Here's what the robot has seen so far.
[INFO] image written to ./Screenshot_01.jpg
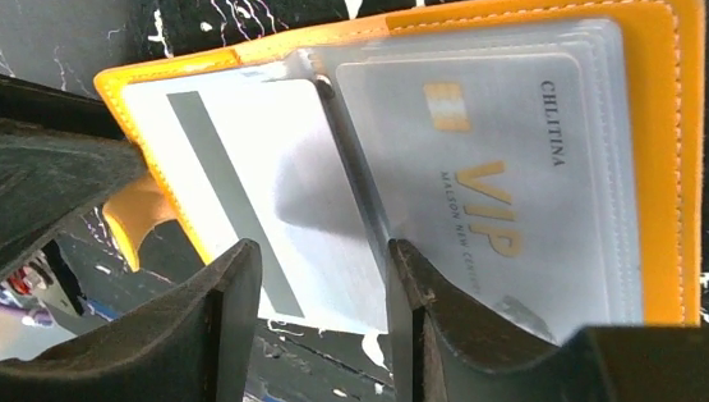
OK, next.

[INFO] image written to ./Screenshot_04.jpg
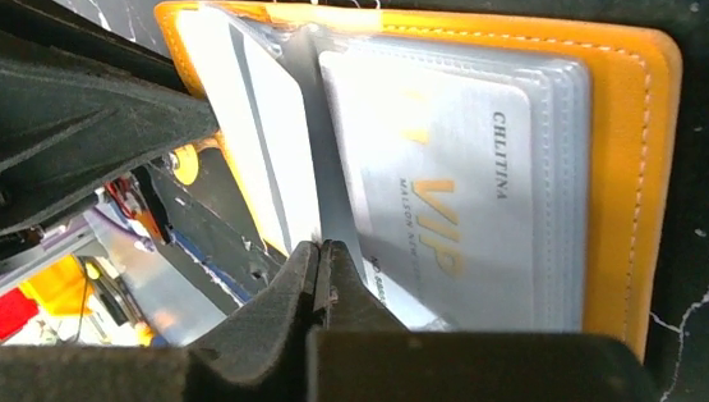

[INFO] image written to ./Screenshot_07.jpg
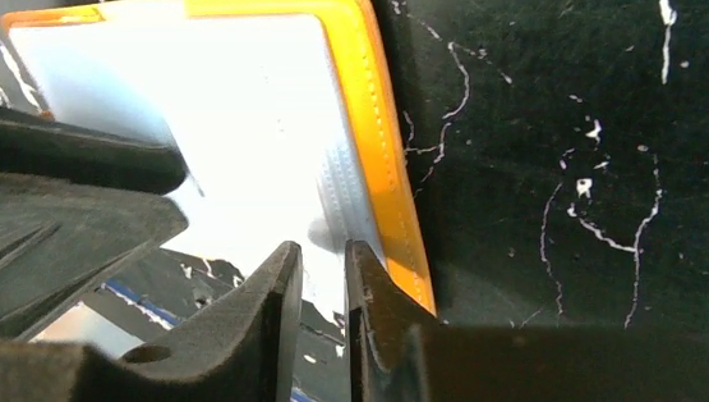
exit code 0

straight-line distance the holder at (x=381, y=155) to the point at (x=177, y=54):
66 mm
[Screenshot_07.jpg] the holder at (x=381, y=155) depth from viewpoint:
134 mm
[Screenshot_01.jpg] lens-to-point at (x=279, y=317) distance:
200 mm
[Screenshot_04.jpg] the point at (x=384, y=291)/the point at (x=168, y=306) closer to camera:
the point at (x=384, y=291)
